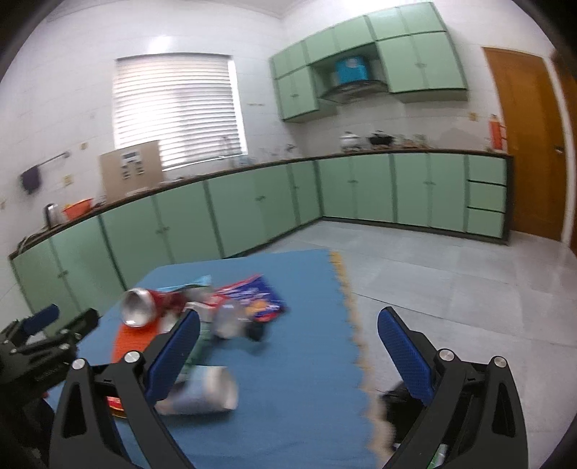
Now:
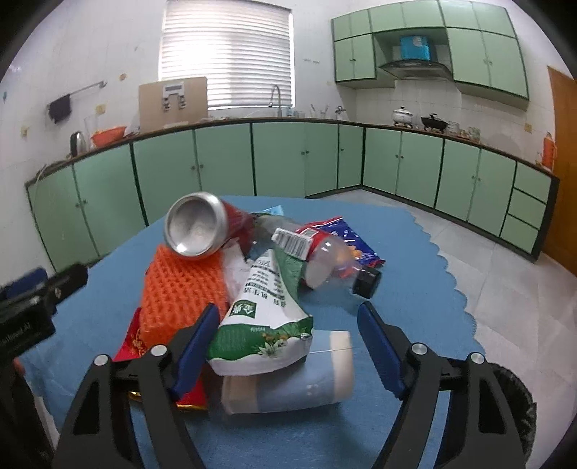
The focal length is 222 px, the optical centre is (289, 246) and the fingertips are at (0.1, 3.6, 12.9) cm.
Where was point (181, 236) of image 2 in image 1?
[128, 316]
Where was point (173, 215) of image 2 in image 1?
[122, 303]
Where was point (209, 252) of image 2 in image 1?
[148, 323]
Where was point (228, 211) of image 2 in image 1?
[154, 296]
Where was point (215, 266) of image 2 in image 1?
[155, 331]
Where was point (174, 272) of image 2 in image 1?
[129, 337]
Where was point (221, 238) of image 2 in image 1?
[153, 314]
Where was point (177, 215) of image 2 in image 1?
[124, 302]
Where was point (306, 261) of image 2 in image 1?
[212, 322]
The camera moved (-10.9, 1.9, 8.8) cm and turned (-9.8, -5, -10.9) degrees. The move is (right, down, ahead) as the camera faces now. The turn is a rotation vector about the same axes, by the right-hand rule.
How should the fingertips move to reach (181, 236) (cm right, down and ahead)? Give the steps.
Same point in image 1: (128, 316)
Lens distortion: too large to triangulate
Depth ≈ 15.8 cm
Right of the camera ≈ -8.3 cm
Down from the camera ≈ -0.8 cm
Offset = (right, down, depth) - fingertips = (-8.3, -0.8, 15.8) - (0.1, 3.6, 12.9) = (-8.4, -4.4, 2.9) cm
Between the fingers? no
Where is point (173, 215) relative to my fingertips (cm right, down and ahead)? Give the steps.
Same point in image 1: (122, 303)
Lens distortion: too large to triangulate
Depth ≈ 15.7 cm
Right of the camera ≈ -9.1 cm
Down from the camera ≈ -2.4 cm
Offset = (right, down, depth) - fingertips = (-9.1, -2.4, 15.7) - (0.1, 3.6, 12.9) = (-9.2, -6.0, 2.8) cm
Between the fingers? no
